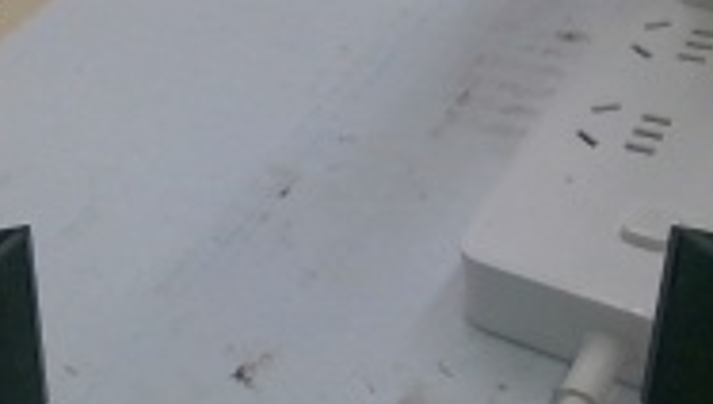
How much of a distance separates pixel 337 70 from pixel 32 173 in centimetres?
13.1

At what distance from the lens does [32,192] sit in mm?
319

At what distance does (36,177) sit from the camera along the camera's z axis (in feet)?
1.070

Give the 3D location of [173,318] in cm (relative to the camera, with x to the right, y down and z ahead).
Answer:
(-5.9, 3.7, 26.0)

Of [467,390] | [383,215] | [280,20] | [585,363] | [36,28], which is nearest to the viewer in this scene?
[585,363]

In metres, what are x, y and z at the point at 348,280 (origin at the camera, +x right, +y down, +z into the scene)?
(-0.003, 0.025, 0.259)

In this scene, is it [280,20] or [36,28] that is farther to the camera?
[36,28]

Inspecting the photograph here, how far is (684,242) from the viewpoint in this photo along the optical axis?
0.104 meters

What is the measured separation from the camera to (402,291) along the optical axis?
9.95 inches

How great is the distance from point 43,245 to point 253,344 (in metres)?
0.101

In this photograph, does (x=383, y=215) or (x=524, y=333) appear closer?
(x=524, y=333)

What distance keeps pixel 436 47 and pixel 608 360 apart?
0.167 metres

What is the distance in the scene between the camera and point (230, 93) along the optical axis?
0.340m

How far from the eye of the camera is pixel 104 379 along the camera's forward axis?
24.7cm

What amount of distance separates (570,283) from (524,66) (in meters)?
0.131

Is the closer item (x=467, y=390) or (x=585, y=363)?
(x=585, y=363)

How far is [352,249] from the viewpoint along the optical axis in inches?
10.58

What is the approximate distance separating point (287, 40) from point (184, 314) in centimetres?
14.8

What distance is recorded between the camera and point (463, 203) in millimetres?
274

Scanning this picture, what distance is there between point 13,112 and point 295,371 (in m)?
0.205

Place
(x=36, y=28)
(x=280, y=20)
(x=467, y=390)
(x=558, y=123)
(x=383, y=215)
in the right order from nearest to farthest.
(x=467, y=390) → (x=558, y=123) → (x=383, y=215) → (x=280, y=20) → (x=36, y=28)

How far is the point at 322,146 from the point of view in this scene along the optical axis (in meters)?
0.307

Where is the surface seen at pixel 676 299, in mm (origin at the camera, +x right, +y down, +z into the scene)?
(39, 12, 105)
